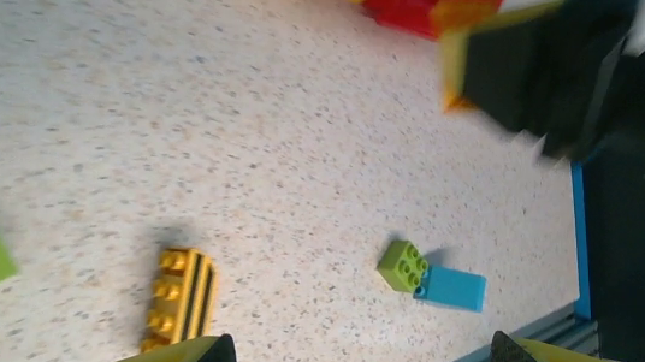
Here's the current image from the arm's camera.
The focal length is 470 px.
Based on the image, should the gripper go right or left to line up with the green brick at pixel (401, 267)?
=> right
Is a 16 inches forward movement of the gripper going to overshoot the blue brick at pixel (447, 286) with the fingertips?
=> yep
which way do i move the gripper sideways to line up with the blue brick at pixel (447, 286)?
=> right
